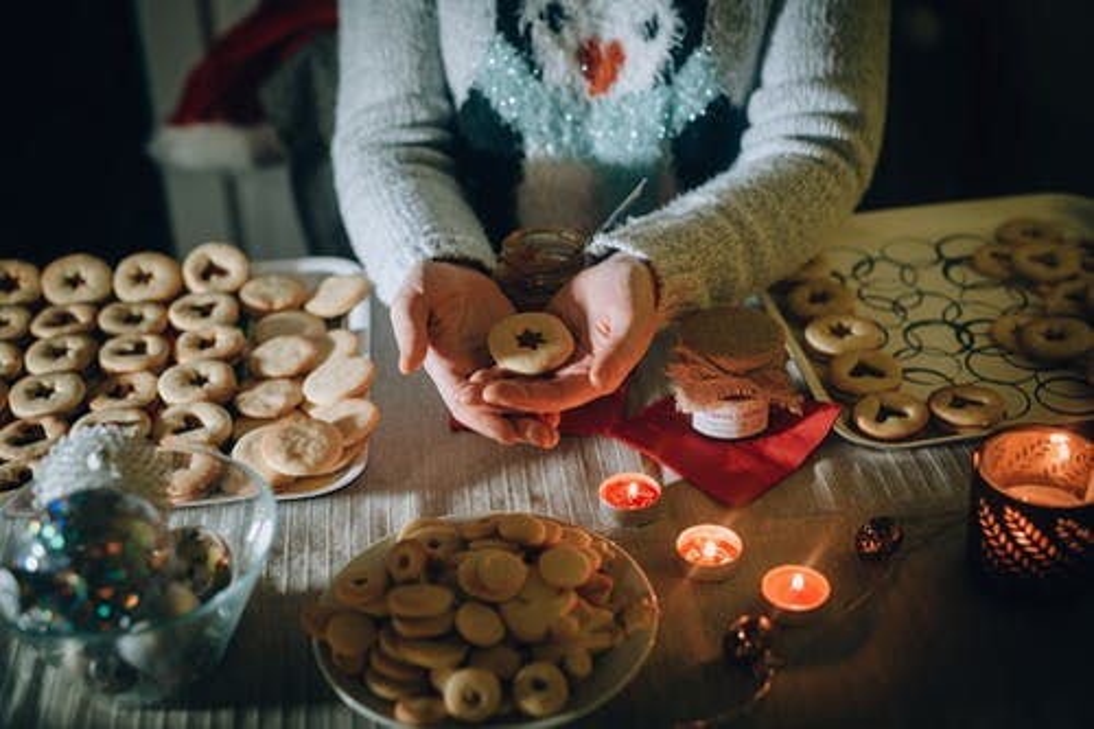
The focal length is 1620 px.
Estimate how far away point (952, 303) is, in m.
1.308
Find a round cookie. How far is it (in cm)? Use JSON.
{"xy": [530, 342], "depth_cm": 117.9}
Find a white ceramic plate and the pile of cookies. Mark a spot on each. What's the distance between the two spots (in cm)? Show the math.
White ceramic plate: at (583, 692), depth ≈ 95.3 cm
Pile of cookies: at (478, 618), depth ≈ 96.9 cm
Offset in the image plane ≈ 7.5 cm
Depth offset = 96.9 − 95.3 = 1.6 cm
Total distance = √(offset in the image plane² + depth offset²) = √(7.5² + 1.6²) = 7.7 cm
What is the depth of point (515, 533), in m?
1.021
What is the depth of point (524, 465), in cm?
116.7
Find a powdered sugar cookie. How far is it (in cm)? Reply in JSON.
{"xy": [340, 379], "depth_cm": 122.9}
